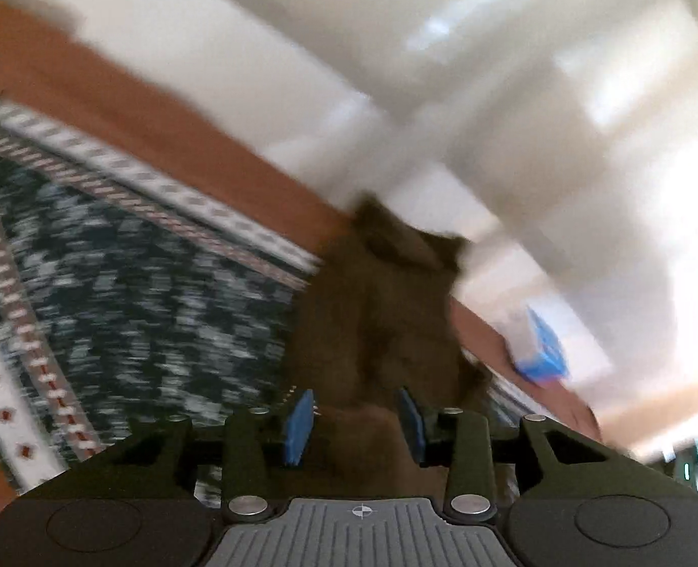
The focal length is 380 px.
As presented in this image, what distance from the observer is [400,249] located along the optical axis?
38.3cm

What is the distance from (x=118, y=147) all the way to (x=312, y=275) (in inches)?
7.94

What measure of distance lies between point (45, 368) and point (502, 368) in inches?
21.32

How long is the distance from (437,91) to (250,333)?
0.27m

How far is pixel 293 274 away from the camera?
1.044 ft

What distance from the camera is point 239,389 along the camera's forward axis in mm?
230

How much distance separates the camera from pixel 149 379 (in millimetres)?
193

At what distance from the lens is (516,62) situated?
11.07 inches

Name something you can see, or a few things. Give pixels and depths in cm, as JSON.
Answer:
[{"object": "patterned cloth", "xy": [115, 275], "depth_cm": 20.7}]

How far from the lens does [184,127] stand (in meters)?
0.31

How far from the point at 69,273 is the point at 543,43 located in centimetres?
41.3

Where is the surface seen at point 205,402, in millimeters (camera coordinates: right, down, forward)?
(-87, 71, 210)

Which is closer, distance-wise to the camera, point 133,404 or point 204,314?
point 133,404

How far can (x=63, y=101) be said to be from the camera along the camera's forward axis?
0.22 m

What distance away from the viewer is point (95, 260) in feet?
0.66

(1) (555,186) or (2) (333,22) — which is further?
(1) (555,186)

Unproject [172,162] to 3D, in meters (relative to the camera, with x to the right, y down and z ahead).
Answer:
(-0.148, -0.103, 0.283)

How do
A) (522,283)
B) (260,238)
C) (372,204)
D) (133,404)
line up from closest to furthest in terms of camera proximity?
(133,404)
(260,238)
(372,204)
(522,283)
